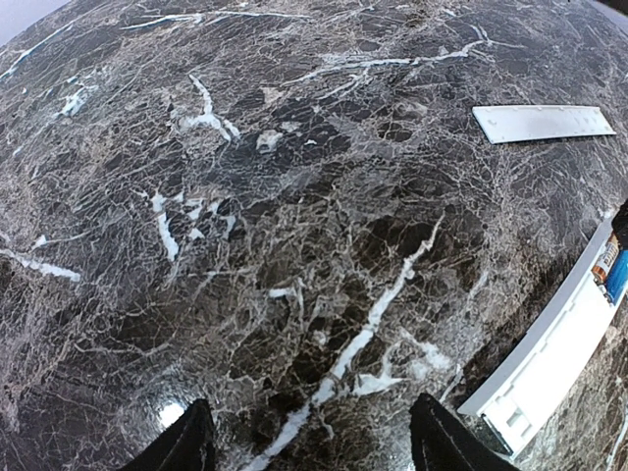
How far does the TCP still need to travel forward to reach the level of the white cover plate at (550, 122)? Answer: 140 mm
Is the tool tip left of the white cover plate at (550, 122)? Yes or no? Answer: yes
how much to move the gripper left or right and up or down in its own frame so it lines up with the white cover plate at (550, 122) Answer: right 170 mm and up 86 mm
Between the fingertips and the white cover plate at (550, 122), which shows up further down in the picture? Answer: the fingertips
